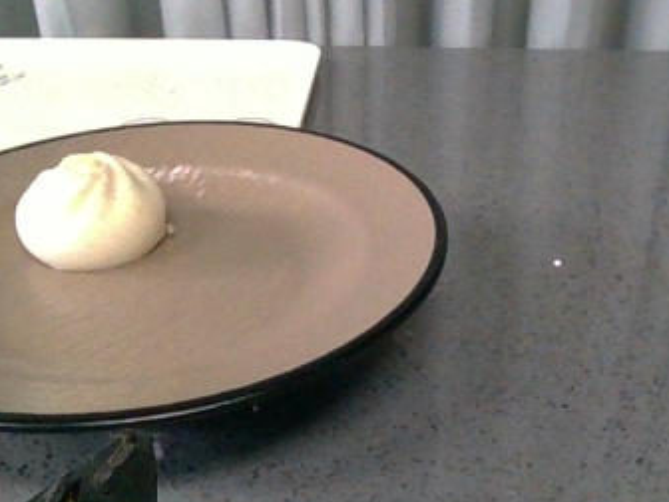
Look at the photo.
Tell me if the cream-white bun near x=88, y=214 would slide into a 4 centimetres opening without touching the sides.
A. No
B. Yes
A
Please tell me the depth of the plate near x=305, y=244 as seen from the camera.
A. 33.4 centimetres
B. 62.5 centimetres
A
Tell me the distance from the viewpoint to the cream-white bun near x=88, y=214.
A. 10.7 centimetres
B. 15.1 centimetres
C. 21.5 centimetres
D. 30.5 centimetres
D
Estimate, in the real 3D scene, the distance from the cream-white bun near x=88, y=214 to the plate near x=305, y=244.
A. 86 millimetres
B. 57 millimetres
A
